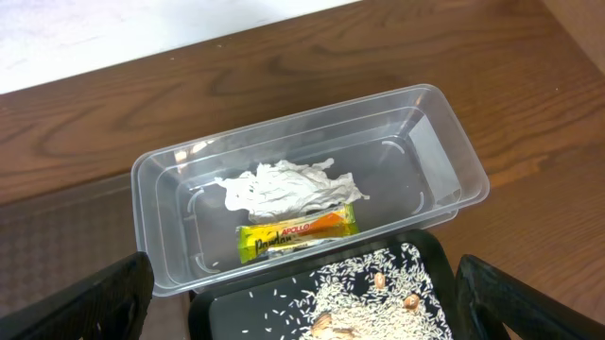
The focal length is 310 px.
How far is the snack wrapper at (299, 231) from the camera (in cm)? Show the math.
Real size ~ 13.5 cm
Edge pixels: (238, 245), (355, 220)
Apparent size = sqrt((355 - 238)**2 + (245 - 220)**2) = 120 px
Distance from the camera = focal length * real size / apparent size = 310 * 13.5 / 120 = 34.9 cm
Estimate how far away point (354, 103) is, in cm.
32.3
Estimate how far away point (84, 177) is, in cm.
39.1
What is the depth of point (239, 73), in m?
0.453
